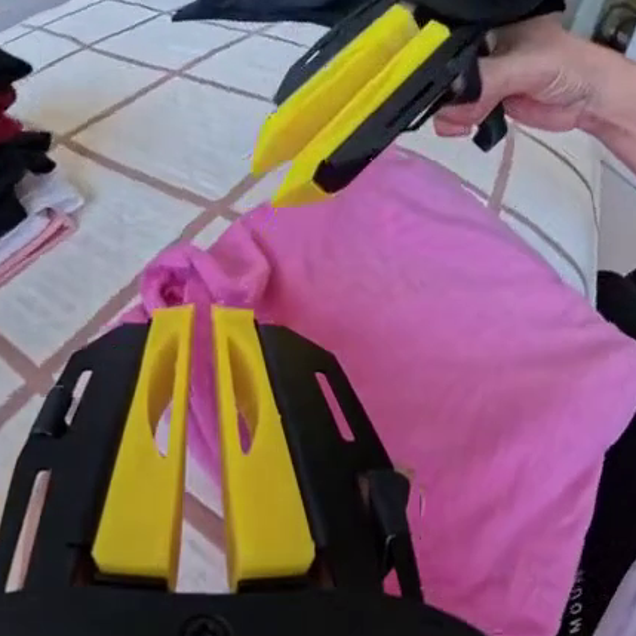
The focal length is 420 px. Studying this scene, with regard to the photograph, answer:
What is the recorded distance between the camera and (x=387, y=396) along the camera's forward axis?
0.761 feet

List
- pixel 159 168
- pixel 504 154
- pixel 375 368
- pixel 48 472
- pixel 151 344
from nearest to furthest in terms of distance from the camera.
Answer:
pixel 48 472
pixel 151 344
pixel 375 368
pixel 159 168
pixel 504 154

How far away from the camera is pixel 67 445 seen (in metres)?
0.068

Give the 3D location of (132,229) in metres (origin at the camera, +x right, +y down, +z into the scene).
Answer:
(-0.133, -0.067, 0.278)

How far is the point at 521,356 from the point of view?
272 mm

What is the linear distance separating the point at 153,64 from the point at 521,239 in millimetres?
455

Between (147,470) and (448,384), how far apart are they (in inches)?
8.18

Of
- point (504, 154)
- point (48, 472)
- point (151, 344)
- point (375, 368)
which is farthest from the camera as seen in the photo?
point (504, 154)

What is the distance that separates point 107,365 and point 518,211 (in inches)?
15.93

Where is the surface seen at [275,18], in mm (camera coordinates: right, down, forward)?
(-36, -474, 566)

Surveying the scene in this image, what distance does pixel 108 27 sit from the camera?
507mm

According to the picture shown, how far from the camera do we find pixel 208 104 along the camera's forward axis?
0.390 metres

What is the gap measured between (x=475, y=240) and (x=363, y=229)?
9.4 cm

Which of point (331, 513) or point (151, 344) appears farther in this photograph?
point (151, 344)

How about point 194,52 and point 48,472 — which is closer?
point 48,472

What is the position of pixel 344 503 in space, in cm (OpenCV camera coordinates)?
(0.6, 3.4, 7.4)

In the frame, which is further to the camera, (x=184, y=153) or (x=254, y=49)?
(x=254, y=49)

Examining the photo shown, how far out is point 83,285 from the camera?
0.244m

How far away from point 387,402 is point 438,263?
0.119 m

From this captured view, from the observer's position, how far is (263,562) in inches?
2.43

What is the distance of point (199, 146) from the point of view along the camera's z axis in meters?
0.346

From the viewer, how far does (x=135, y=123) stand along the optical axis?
13.96 inches

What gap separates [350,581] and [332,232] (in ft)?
0.821
